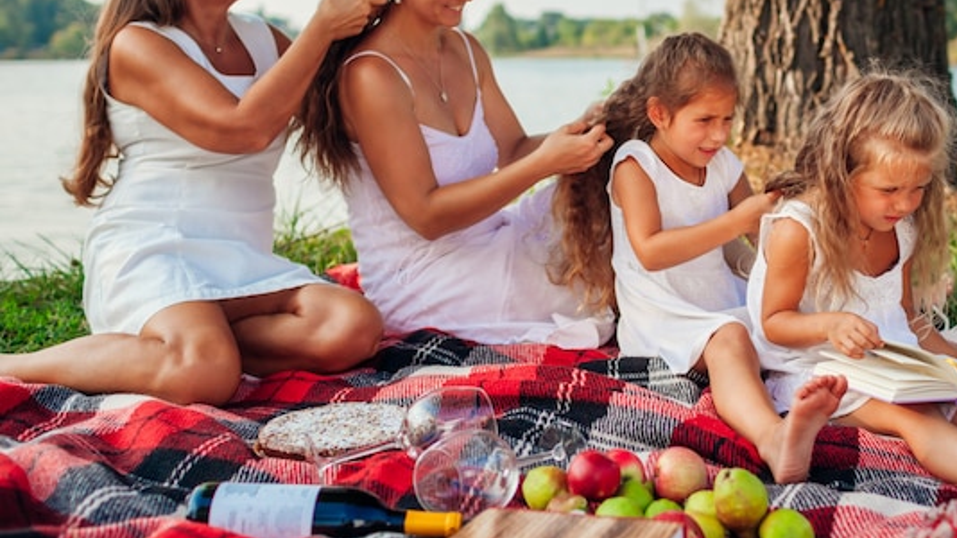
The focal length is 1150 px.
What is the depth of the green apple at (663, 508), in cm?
230.3
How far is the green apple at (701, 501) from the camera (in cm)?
231.1
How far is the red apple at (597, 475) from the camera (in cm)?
236.6
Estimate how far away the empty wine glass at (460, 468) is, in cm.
232.0
